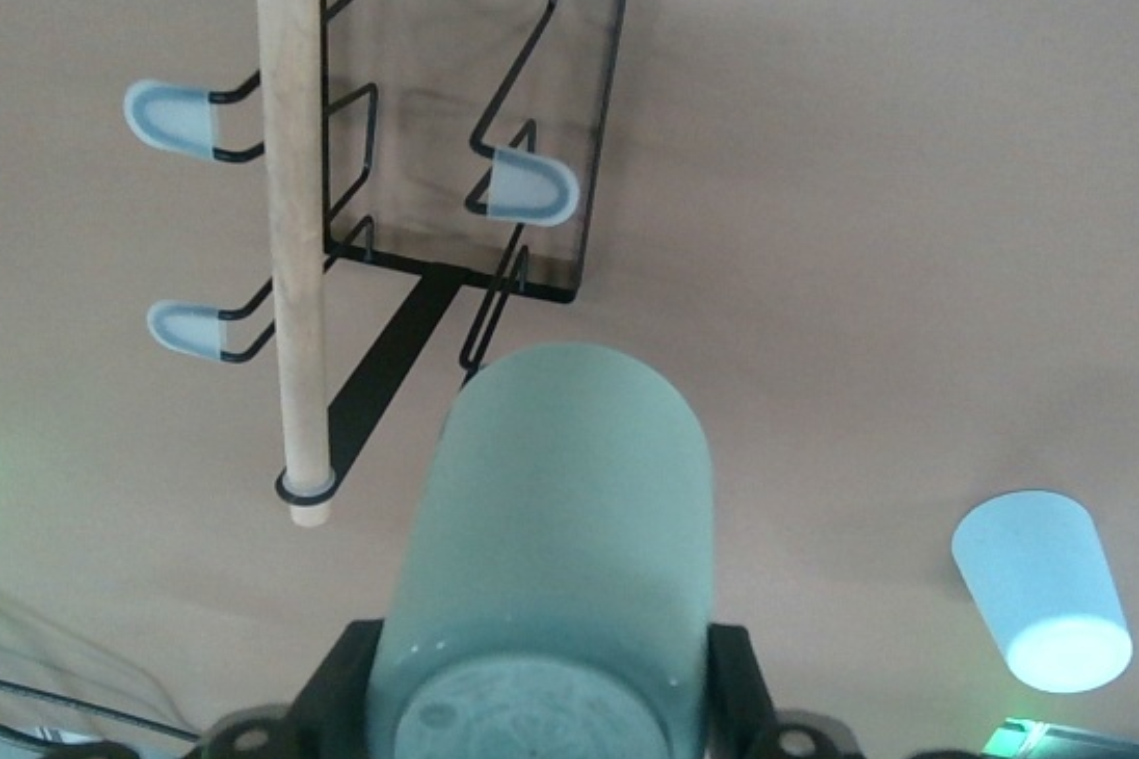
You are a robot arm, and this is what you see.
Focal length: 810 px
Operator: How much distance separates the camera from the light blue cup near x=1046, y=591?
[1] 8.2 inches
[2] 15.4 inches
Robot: [2]
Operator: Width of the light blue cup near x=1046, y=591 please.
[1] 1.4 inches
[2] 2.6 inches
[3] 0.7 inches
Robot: [2]
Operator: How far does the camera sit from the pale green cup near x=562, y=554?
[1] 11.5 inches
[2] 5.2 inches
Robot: [2]
